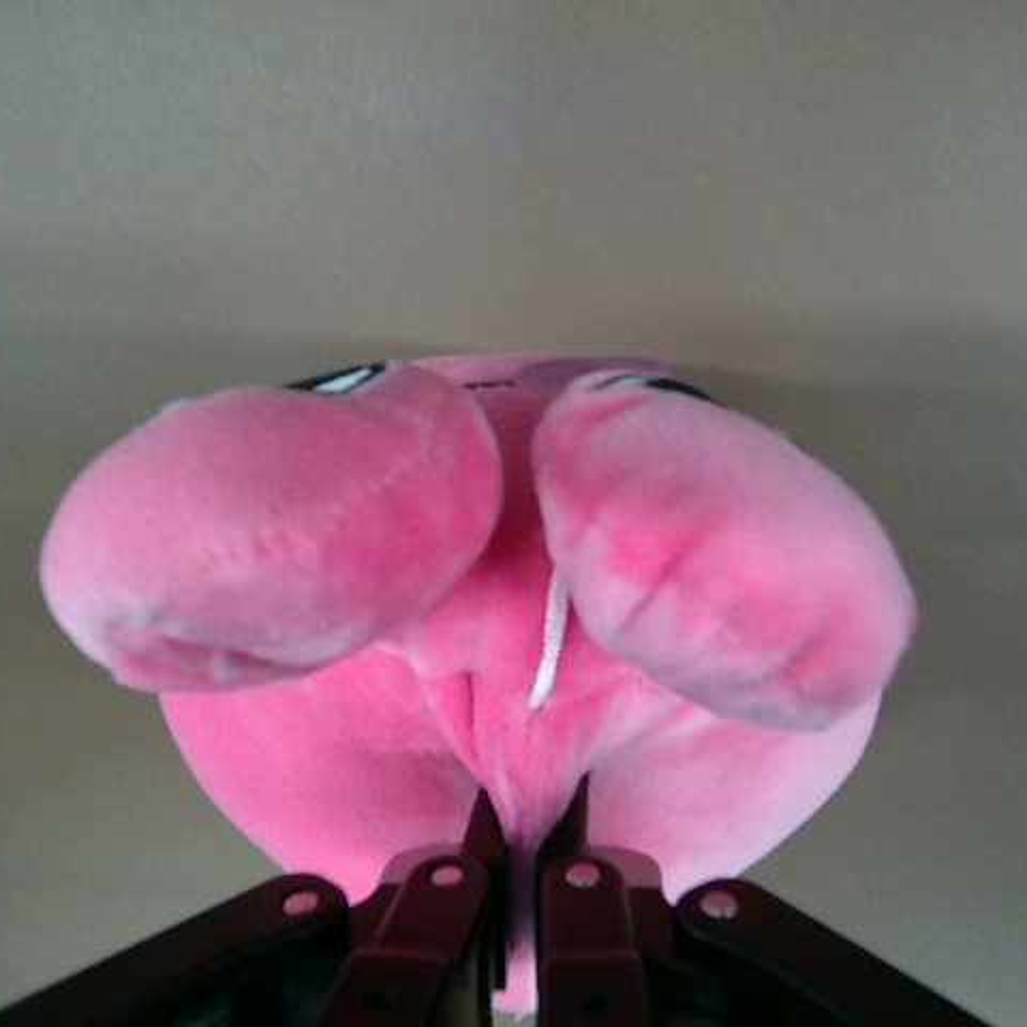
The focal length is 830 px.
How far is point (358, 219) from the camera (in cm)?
24.7
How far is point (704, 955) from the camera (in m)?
0.105
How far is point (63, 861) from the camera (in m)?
0.333
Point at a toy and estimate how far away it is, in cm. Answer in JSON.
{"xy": [399, 587], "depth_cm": 11.4}
